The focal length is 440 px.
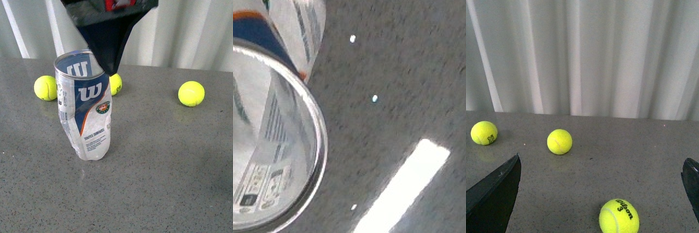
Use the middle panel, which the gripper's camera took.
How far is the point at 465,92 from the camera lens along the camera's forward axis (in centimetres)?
36.3

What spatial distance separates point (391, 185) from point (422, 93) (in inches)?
3.53

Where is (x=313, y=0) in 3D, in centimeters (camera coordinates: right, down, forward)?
(-2.5, -8.0, 29.6)

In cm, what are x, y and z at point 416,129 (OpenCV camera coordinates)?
(5.4, 1.0, 37.6)

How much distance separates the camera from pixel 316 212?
408 mm

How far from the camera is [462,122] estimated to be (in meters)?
0.375

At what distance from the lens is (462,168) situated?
1.289ft

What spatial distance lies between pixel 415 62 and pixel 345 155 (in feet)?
0.328

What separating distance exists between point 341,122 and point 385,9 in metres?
0.100

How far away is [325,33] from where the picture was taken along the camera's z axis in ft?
1.095

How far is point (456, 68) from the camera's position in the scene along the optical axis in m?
0.354

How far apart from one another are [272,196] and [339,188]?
237mm

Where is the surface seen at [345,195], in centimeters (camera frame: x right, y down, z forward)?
(-0.5, 7.0, 40.1)

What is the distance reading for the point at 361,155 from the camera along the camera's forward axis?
1.263ft

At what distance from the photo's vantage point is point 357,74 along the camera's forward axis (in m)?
0.353

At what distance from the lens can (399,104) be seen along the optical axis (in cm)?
36.6
